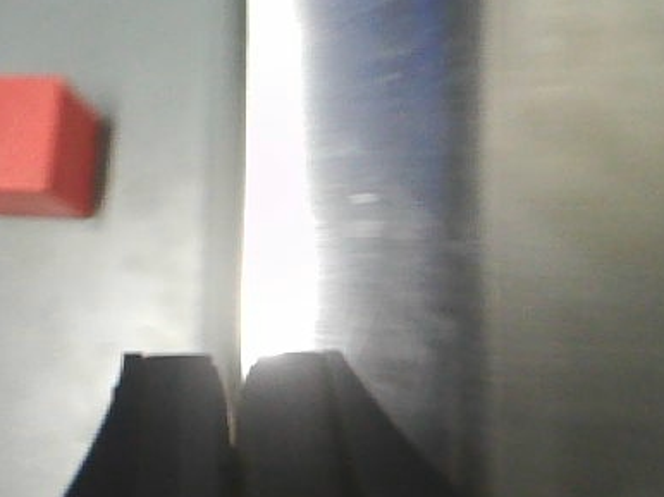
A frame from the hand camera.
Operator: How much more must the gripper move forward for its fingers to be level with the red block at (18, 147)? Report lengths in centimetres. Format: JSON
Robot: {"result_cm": 13.8}
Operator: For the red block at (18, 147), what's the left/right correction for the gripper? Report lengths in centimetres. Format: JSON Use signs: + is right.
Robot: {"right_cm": -6.2}
